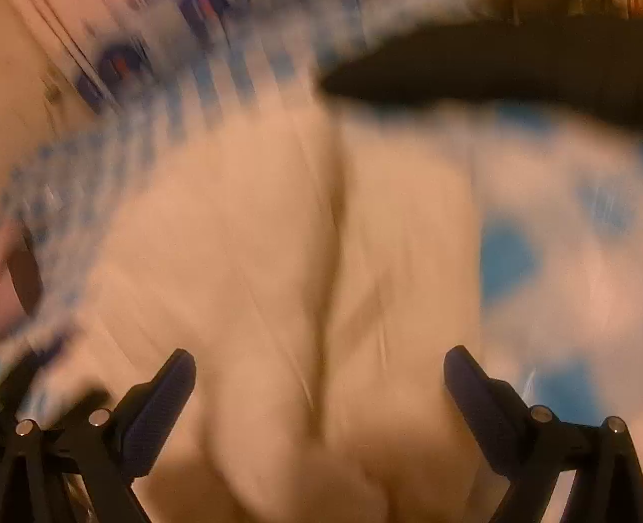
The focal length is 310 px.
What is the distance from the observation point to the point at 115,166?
0.78 meters

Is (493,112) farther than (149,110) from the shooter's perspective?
No

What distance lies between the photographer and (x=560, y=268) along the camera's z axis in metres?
0.16

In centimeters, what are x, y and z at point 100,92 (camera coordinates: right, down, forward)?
(-83.6, -65.0, 82.9)

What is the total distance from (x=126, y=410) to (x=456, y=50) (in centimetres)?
43.1

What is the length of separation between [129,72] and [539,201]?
51.37 inches

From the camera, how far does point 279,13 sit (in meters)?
0.82

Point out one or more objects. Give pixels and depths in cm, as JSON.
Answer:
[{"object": "black garment", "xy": [544, 65], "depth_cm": 20.2}]

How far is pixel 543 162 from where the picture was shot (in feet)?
0.66

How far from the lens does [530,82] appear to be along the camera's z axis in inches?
8.32

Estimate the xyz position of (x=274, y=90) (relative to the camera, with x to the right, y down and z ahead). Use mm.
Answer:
(-109, -401, 646)

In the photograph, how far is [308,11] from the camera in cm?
80.2

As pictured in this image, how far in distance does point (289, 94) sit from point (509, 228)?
586 mm

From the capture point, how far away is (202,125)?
71.5 cm

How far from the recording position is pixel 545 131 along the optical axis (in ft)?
0.71

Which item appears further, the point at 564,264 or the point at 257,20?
the point at 257,20

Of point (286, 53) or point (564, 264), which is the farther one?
point (286, 53)

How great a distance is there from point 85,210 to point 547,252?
3.347ft
